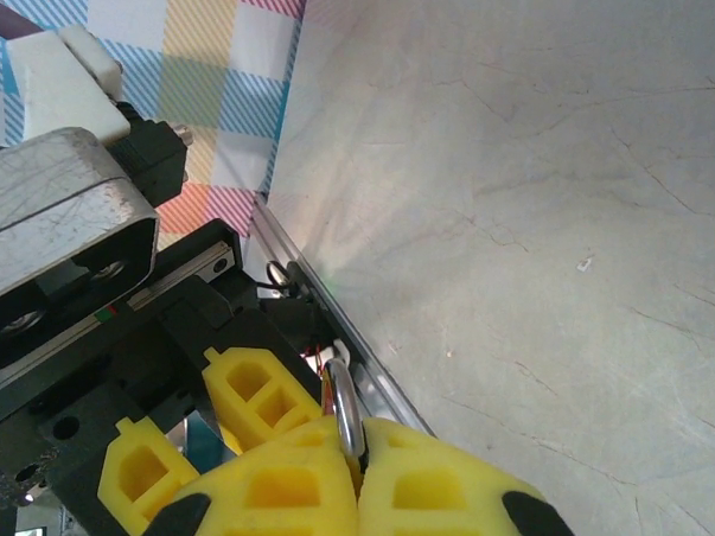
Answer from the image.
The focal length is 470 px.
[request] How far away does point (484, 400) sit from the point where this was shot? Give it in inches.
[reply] Estimated at 11.7in.
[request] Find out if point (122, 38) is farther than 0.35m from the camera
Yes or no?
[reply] yes
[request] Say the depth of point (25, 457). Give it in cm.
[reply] 12.3cm or so.
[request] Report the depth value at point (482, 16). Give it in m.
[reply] Roughly 0.312m.
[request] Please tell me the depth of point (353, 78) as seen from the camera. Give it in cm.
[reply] 47.0cm, roughly.
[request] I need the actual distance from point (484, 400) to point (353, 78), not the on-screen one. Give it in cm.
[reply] Looks like 33.6cm.
